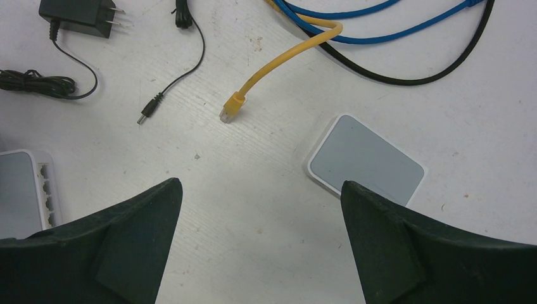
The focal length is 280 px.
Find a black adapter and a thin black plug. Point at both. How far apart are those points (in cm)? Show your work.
Black adapter: pixel (84, 16), depth ≈ 23.9 cm
Thin black plug: pixel (150, 109), depth ≈ 25.8 cm
Gap across the image ≈ 9.4 cm
Depth gap = 25.8 - 23.9 = 1.9 cm
Total distance = sqrt(gap across the image^2 + depth gap^2) = sqrt(9.4^2 + 1.9^2) = 9.6 cm
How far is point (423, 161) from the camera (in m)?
0.28
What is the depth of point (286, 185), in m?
0.27
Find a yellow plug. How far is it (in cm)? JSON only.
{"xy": [235, 101], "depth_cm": 23.2}
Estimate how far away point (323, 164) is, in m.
0.25
